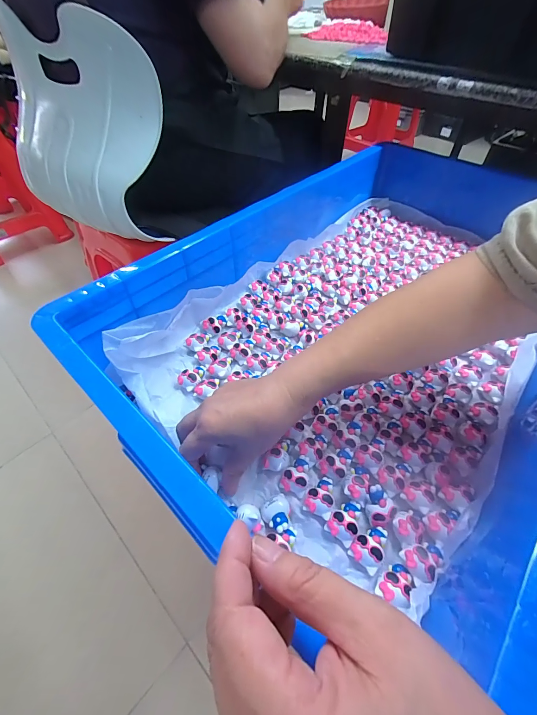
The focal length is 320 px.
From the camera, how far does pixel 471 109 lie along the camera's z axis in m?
0.466

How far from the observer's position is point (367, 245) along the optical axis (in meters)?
0.545

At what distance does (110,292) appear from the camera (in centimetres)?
30.9

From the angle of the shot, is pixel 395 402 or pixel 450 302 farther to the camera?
pixel 395 402

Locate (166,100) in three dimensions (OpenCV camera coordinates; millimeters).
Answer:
(-168, -427, 496)

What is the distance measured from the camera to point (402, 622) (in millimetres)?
119

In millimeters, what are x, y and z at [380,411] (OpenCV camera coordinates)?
(123, 57, 352)

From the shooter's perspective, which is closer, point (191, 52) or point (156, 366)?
point (156, 366)

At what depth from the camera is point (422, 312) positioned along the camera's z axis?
261mm

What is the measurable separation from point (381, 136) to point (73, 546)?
8.611 feet

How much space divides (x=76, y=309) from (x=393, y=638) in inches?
12.53

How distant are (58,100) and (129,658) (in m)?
0.987

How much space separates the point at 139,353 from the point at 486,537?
1.198ft

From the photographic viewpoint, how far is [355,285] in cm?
46.8

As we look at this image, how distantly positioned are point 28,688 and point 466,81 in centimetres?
122.1

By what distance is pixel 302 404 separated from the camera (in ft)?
0.869

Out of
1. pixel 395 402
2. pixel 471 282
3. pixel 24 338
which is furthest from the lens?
pixel 24 338

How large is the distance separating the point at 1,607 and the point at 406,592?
32.63 inches

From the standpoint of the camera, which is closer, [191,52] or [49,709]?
[191,52]

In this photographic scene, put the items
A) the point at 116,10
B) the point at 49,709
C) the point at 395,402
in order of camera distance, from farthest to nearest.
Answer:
the point at 49,709
the point at 116,10
the point at 395,402

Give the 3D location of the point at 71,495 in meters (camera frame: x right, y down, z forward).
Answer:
(-0.471, 0.327, 0.774)

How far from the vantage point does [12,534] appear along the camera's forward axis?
2.407 ft

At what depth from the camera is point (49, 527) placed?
743mm
